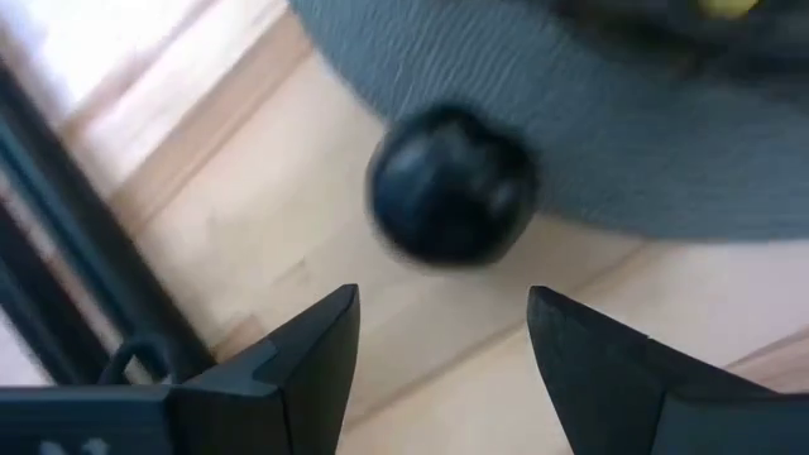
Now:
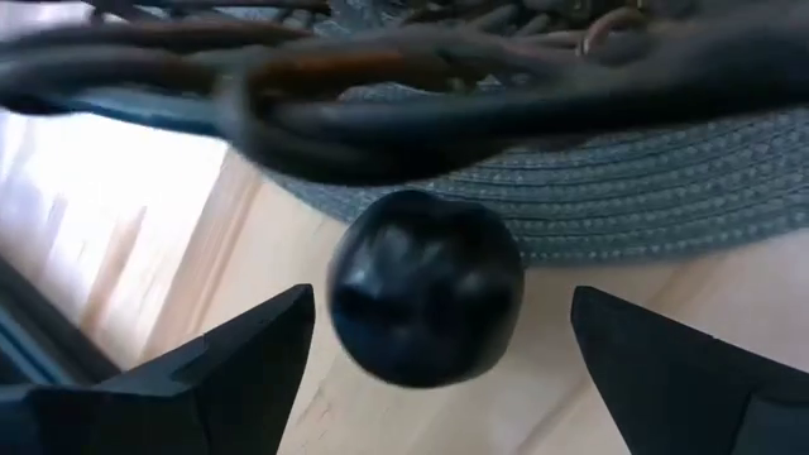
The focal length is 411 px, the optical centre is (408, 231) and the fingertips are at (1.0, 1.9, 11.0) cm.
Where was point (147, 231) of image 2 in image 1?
[166, 62]
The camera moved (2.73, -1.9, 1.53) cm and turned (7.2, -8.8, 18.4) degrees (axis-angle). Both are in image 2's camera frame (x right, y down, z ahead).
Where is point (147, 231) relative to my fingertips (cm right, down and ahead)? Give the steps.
Same point in image 1: (166, 62)
Lens distortion: small
Corrected for the turn = (166, 62) rotated by (-7.2, 8.8, -18.4) degrees = (222, 195)
Parallax in x = 222 − 147 = 75 px
Pixels from centre = 222 − 408 = -186 px
Depth = (focal length × move right − pixels from centre × move ahead) ÷ parallax = (411 × 2.73 − (-186) × 1.53) ÷ 75 = (1122.03 − (-284.58)) ÷ 75 = 1406.61 ÷ 75 = 18.8 cm
Right of the camera = (x − centre x) × depth ÷ focal length = (147 − 408) × 18.8 ÷ 411 = -11.9 cm
Down from the camera = (y − centre y) × depth ÷ focal length = (231 − 231) × 18.8 ÷ 411 = 0.0 cm
Offset = (right, down, depth) − fingertips = (-11.9, 0.0, 18.8) − (1.0, 1.9, 11.0) = (-12.9, -1.9, 7.8) cm
Between the fingers? no
